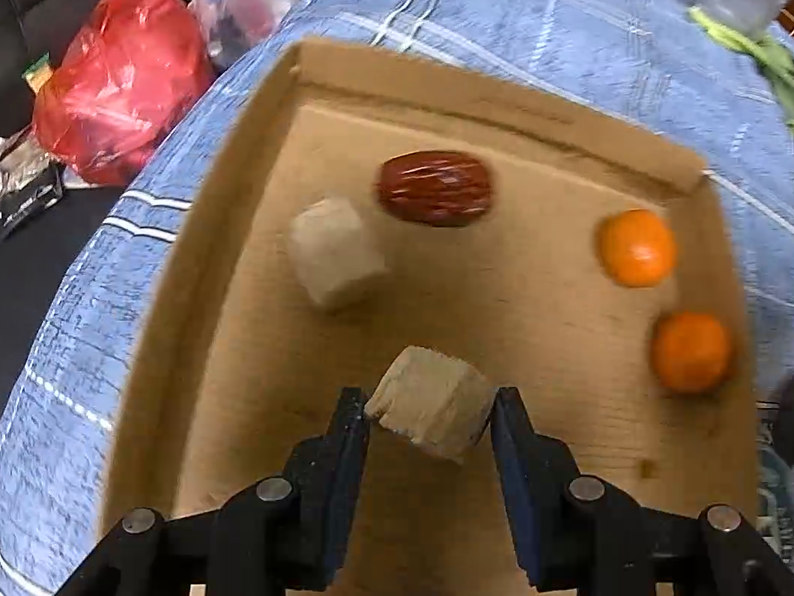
Suppose a laser rangefinder on the camera measures both. Which reflection returns sooner, the beige chunk or the red date? Format: JSON
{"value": "the beige chunk"}
A laser rangefinder at the camera fires one pulse that strikes both the beige chunk and the red date. Does the reflection off the beige chunk come back later? Format: JSON
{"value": "no"}
If a marble started at the red bag at (126, 83) and rolled straight toward the right edge of the photo, would it cross the photo's centre line? Format: JSON
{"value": "yes"}
